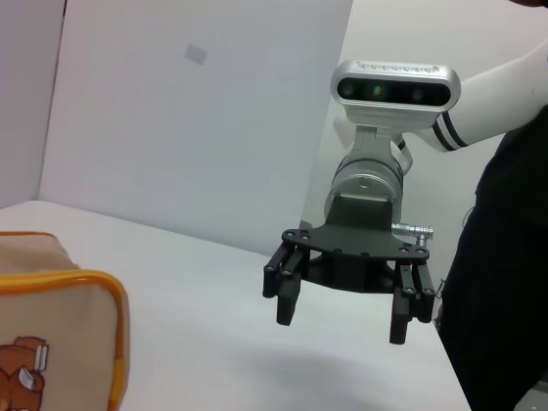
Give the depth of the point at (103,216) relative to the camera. roughly 35.7 in
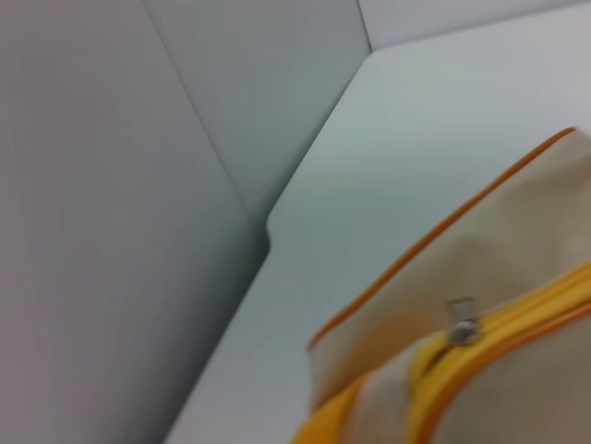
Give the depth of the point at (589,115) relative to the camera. roughly 19.6 in
